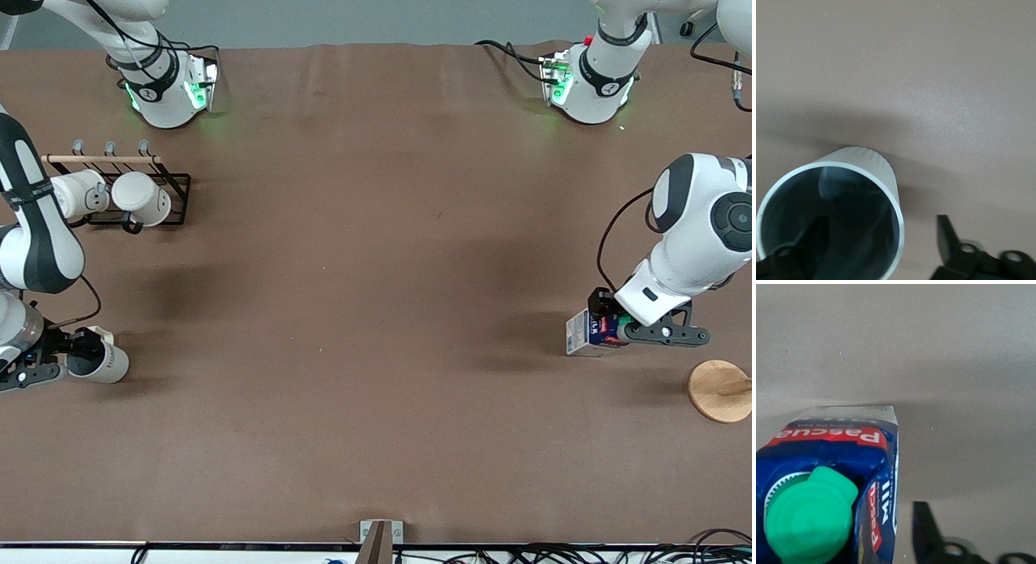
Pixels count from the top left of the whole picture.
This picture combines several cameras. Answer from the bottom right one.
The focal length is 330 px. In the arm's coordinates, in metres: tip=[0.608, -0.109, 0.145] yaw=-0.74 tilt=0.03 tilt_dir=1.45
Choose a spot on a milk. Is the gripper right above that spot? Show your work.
Milk: pixel (830, 450)
Where the gripper would land: (842, 528)
Error right in the picture: about 0.000 m
Error up in the picture: about 0.046 m
Picture right, in the arm's axes = (cos(yaw), sin(yaw)) = (cos(-0.74), sin(-0.74)) = (0.738, -0.674)
Picture up, in the arm's axes = (-sin(yaw), cos(yaw)) = (0.674, 0.738)
Move = error right * picture right + error up * picture up = 0.000 * (0.738, -0.674) + 0.046 * (0.674, 0.738) = (0.031, 0.034) m
Goal = tip + move = (0.608, -0.109) + (0.031, 0.034) = (0.639, -0.075) m
Length of the move = sqrt(0.031^2 + 0.034^2) = 0.046 m
Lined up (within 0.02 m)? 0.046 >= 0.02, so no
